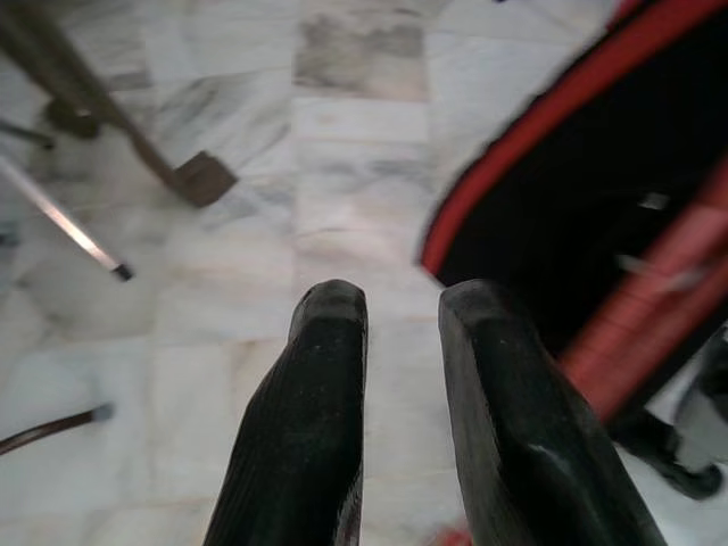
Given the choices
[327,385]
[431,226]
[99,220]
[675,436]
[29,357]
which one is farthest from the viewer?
[99,220]

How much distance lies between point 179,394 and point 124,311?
208mm

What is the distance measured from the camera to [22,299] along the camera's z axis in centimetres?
93.0

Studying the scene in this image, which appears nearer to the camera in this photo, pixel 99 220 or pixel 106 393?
pixel 106 393

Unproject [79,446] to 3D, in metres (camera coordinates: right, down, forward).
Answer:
(-0.514, 0.305, 0.816)

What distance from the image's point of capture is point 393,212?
36.58 inches

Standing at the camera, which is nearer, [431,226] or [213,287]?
[431,226]

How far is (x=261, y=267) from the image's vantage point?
35.66 inches

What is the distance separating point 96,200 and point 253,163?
35.4 centimetres

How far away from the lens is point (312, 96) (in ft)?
3.53

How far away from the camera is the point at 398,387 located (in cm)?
79.3

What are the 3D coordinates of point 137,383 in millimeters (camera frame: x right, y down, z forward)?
(-425, 202, 844)

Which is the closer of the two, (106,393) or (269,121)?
(106,393)

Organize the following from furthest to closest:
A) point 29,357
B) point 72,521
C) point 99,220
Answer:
1. point 99,220
2. point 29,357
3. point 72,521

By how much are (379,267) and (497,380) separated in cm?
82.1

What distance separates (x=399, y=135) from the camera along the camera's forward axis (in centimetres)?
100.4

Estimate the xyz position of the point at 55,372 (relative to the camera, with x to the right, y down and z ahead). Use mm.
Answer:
(-591, 186, 867)

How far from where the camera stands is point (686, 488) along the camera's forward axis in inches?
26.59

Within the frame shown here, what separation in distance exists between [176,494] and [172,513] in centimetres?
2.9

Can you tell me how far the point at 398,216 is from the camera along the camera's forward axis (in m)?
0.92

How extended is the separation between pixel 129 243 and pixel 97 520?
1.668 feet

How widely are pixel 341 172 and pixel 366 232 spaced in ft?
0.51

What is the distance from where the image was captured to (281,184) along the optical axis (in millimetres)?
980
